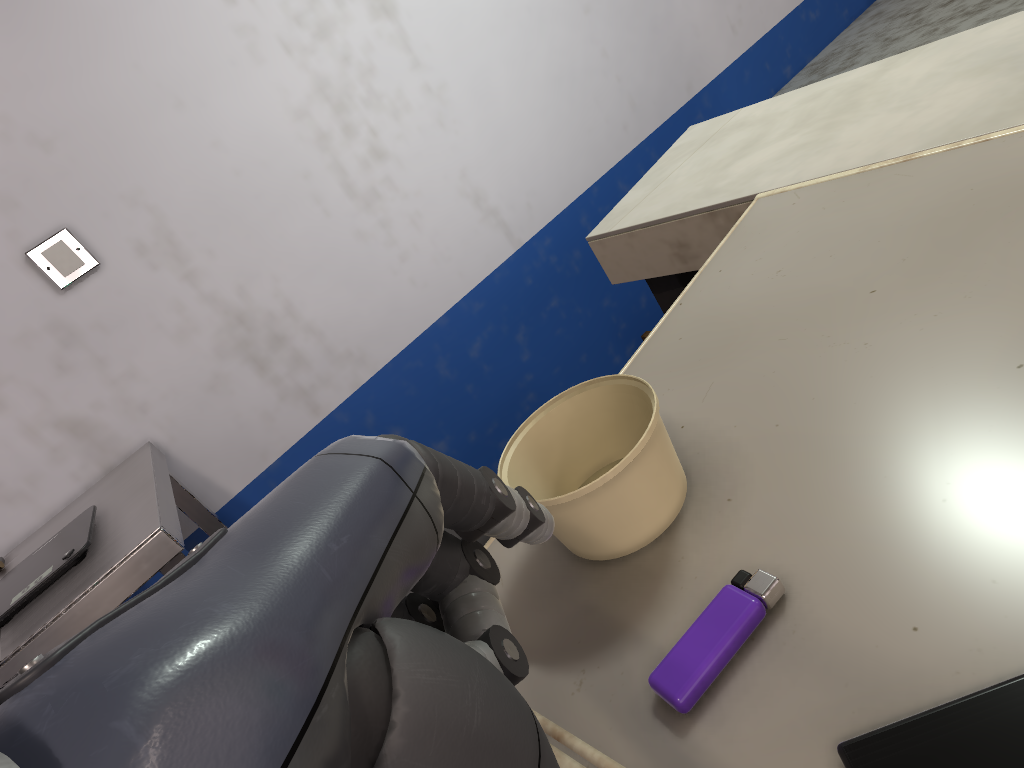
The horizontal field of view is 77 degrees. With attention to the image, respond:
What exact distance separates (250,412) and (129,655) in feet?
4.81

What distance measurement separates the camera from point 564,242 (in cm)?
180.6

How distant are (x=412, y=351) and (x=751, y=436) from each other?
127.3 cm

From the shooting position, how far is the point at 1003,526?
0.28 m

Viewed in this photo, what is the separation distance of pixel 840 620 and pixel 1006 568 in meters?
0.07

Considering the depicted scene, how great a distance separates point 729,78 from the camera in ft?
6.74

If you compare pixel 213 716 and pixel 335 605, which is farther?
pixel 335 605

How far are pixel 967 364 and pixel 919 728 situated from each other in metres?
0.21

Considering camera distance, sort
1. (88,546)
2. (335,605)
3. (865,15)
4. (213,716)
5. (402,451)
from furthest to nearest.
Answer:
(865,15) > (88,546) > (402,451) > (335,605) > (213,716)

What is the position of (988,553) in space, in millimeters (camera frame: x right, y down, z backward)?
(202, 72, -273)

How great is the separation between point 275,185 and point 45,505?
79.3cm

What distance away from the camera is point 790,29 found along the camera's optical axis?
217.1 centimetres

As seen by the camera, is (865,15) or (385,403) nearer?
(385,403)

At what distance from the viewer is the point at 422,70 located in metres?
1.55

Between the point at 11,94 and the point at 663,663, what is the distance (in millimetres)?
1462

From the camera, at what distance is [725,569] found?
1.119 feet

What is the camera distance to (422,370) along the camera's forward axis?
5.353ft

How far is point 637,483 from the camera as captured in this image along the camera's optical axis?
1.199 feet

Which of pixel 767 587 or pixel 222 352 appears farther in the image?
pixel 222 352

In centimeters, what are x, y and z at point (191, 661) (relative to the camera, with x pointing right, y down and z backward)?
(-3.6, 3.1, -7.2)

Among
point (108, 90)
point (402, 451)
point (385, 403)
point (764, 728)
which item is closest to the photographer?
point (402, 451)

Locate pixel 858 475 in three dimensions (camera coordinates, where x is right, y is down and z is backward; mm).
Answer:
(183, 48, -341)

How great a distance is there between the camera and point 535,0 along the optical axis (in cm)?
168.0
